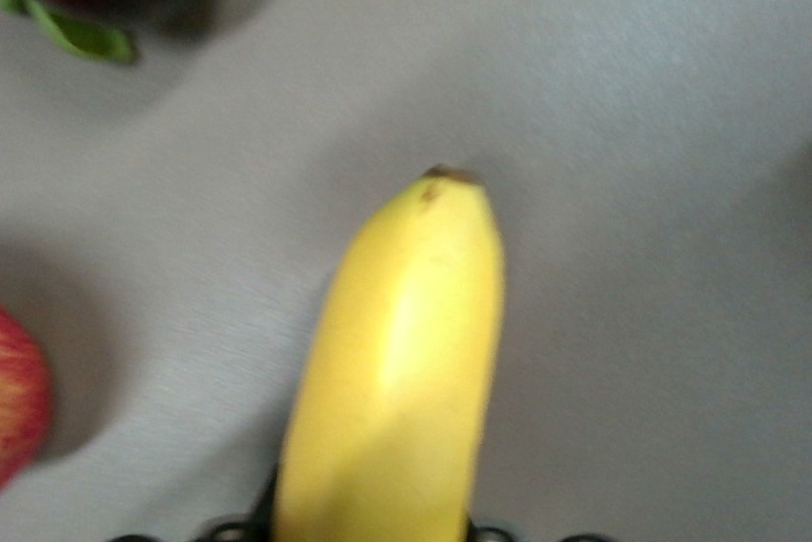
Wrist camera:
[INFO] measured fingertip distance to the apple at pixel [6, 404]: 101 millimetres
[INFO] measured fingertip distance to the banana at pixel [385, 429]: 73 millimetres
